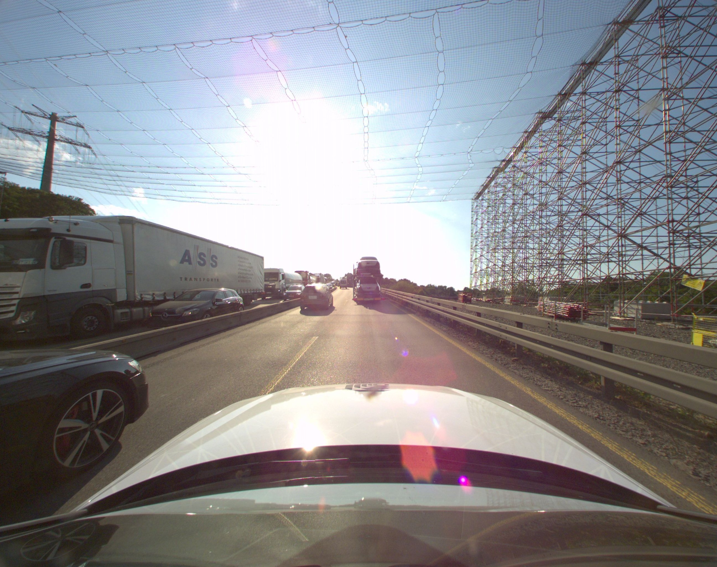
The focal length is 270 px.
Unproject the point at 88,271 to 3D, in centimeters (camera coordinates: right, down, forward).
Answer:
(-830, -31, 809)

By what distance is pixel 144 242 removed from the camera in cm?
1021

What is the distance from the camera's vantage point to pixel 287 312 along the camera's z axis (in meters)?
15.5

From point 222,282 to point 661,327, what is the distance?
21.2 meters

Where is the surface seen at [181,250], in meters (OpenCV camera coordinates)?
(-8.33, -1.39, 12.31)

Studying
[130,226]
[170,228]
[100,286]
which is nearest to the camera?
[100,286]

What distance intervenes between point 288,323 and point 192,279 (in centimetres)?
596

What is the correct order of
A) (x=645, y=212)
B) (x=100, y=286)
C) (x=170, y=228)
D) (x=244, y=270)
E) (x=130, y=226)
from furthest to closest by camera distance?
(x=244, y=270)
(x=645, y=212)
(x=170, y=228)
(x=130, y=226)
(x=100, y=286)

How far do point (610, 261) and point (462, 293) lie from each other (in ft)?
34.4

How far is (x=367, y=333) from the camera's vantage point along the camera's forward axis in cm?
839

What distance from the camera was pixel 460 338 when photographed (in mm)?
7583

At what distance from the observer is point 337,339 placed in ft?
24.4

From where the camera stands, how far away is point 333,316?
1309 centimetres

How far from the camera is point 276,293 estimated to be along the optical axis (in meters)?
27.9

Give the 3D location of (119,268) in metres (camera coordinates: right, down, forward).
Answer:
(-8.33, -0.43, 9.17)

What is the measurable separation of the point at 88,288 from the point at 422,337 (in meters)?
10.0

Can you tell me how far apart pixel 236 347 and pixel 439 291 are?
26302mm

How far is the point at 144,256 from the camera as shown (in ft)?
33.4

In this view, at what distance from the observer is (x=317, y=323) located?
10.6 metres

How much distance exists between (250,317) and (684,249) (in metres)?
25.8

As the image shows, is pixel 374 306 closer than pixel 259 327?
No

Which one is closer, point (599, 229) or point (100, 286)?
point (100, 286)

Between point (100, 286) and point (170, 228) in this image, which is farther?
point (170, 228)
